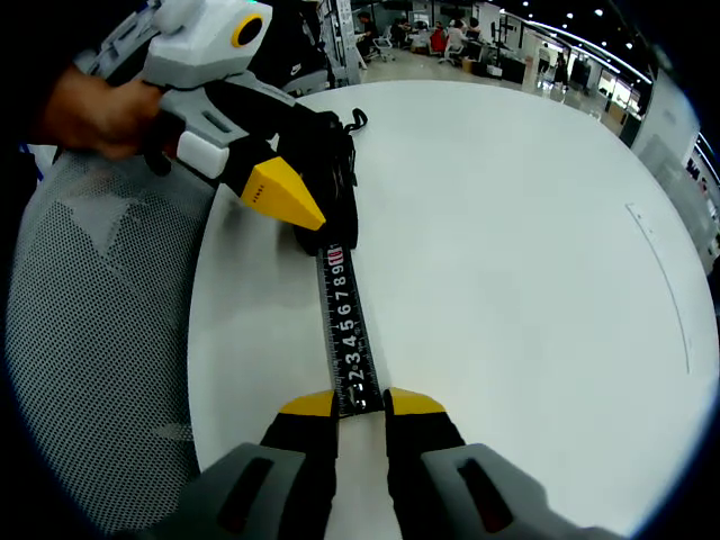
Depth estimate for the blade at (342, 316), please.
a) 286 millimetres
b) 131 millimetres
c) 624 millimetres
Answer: b
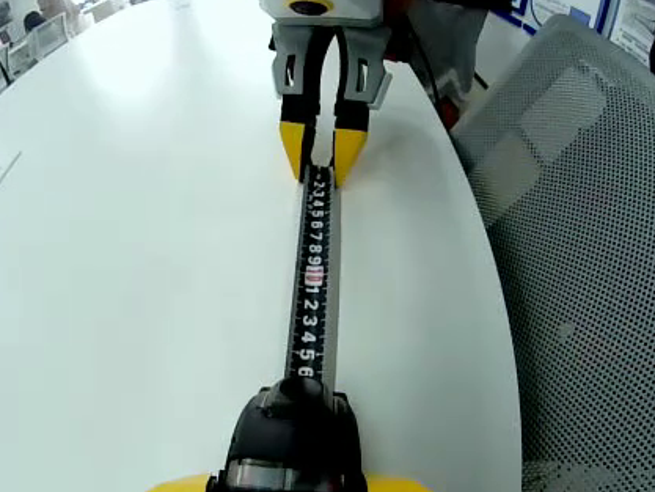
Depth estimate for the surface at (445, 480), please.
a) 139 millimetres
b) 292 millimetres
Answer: a
